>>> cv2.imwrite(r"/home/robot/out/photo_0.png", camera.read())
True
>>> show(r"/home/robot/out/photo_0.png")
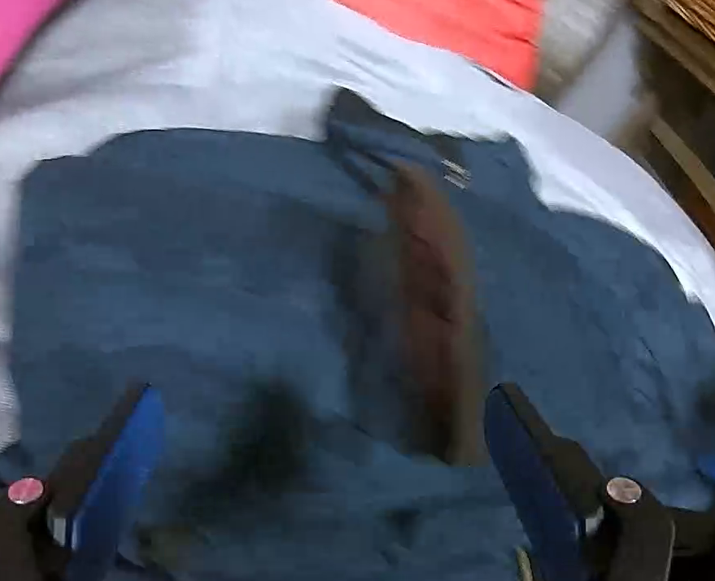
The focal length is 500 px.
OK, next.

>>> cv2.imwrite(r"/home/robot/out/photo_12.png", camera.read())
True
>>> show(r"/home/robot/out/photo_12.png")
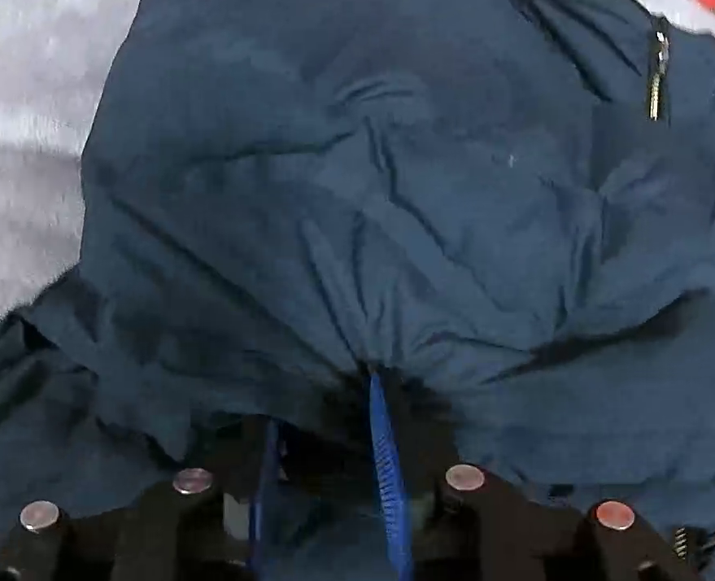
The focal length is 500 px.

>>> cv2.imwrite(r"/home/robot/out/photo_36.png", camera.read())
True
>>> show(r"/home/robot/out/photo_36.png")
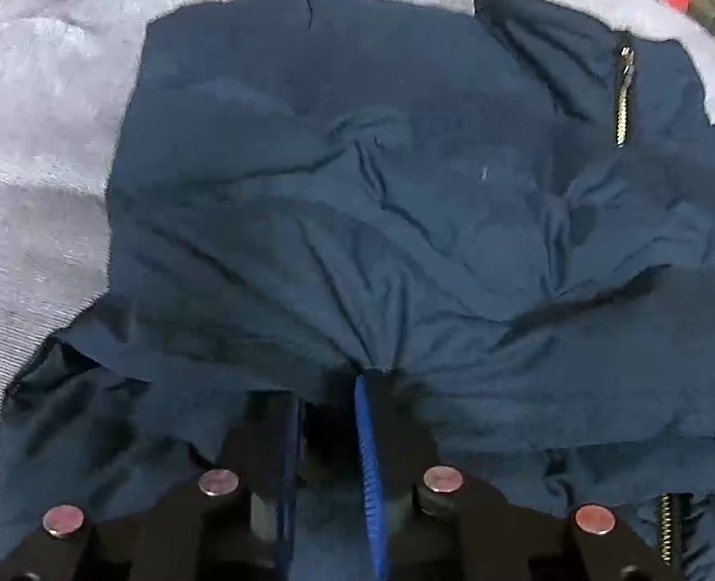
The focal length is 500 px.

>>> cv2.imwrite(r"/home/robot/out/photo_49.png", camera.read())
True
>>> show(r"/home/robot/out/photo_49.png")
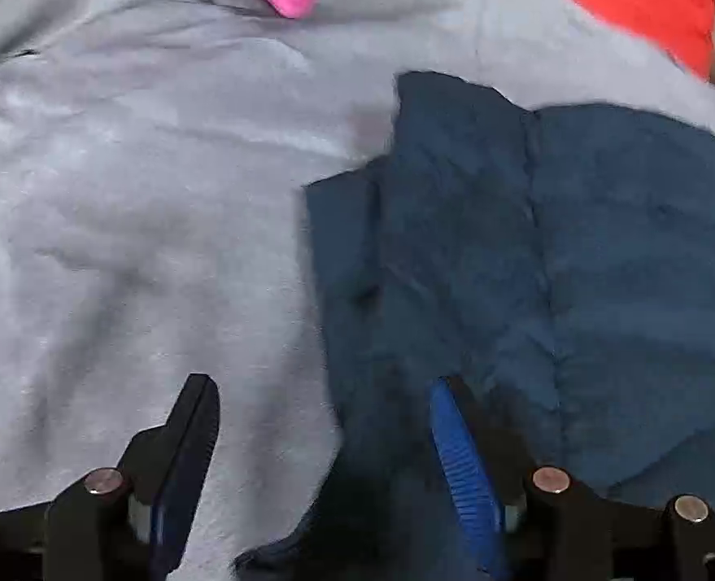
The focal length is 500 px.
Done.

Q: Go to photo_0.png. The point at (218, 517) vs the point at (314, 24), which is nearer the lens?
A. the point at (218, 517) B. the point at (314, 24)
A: A
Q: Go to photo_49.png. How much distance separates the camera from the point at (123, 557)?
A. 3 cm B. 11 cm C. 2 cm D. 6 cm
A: D
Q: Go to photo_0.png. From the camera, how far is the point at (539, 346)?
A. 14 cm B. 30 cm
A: B
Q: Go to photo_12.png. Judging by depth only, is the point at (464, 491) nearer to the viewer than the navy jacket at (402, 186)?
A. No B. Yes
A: B
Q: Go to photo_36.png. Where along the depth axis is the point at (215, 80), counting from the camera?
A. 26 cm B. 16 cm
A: B
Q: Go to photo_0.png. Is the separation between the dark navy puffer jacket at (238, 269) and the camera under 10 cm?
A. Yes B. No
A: B
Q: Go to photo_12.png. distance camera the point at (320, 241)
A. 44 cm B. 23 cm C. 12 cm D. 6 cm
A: C
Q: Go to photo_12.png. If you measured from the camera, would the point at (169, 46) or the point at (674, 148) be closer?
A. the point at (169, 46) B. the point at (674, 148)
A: A
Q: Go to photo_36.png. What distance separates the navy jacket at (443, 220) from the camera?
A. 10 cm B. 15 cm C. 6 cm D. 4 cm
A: B
